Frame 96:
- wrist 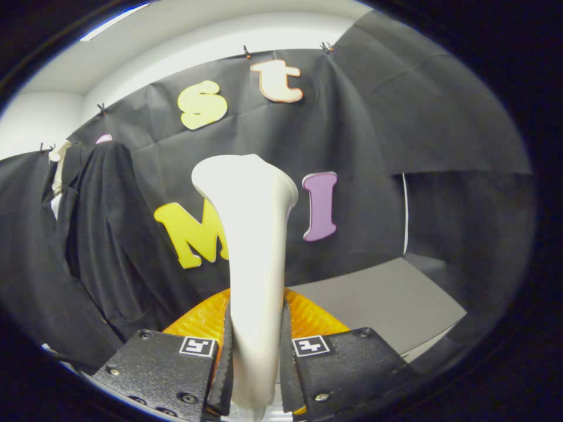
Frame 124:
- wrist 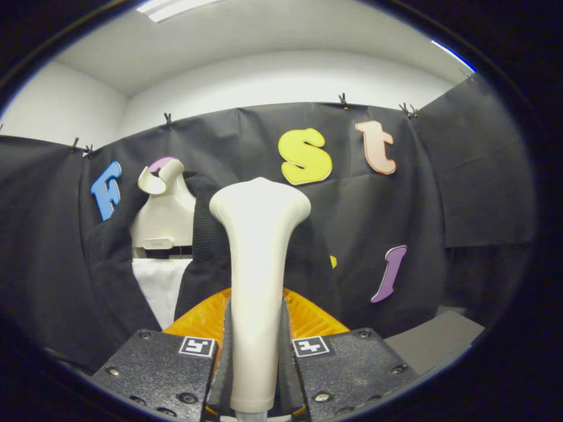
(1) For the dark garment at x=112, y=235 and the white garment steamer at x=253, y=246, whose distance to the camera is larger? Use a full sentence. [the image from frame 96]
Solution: Comparing how far the dark garment at x=112, y=235 and the white garment steamer at x=253, y=246 are from the camera, the farther is the dark garment.
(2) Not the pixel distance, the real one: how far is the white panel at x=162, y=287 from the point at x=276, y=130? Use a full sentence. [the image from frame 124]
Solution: The Euclidean distance from the white panel at x=162, y=287 to the point at x=276, y=130 measures 69.1 centimeters.
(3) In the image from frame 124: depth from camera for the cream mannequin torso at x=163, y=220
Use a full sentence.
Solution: The camera sees the cream mannequin torso at x=163, y=220 at a depth of 20.2 centimeters.
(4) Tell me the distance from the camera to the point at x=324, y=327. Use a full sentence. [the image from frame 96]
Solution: The point at x=324, y=327 sits 8.4 centimeters from the camera.
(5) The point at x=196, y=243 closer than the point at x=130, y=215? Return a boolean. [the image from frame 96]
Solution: false
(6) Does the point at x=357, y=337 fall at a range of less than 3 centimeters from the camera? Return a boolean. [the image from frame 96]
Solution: false
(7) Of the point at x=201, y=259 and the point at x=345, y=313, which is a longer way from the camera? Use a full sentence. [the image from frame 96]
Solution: Comparing how far the point at x=201, y=259 and the point at x=345, y=313 are from the camera, the farther is the point at x=201, y=259.
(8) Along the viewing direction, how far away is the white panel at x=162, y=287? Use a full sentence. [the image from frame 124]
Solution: The range from the camera to the white panel at x=162, y=287 is 17.2 centimeters.
